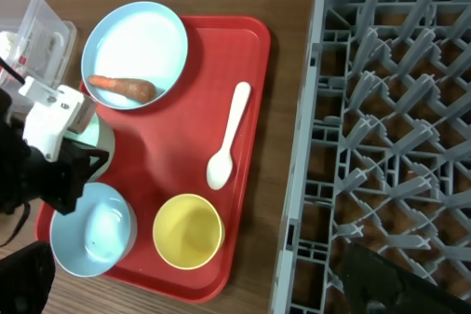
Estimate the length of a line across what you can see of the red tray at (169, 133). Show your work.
Actual span ≈ 40.9 cm
Edges: (146, 289), (194, 16)
Span in pixels = √((194 - 146)² + (289 - 16)²) = 277 px
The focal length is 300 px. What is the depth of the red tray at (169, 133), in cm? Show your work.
Distance = focal length · actual span / span in pixels = 300 · 40.9 / 277 = 44.3 cm
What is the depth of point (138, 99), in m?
0.45
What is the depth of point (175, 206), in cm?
35.6
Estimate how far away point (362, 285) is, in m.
0.08
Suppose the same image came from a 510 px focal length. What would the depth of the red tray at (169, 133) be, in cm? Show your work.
Distance = focal length · actual span / span in pixels = 510 · 40.9 / 277 = 75.3 cm
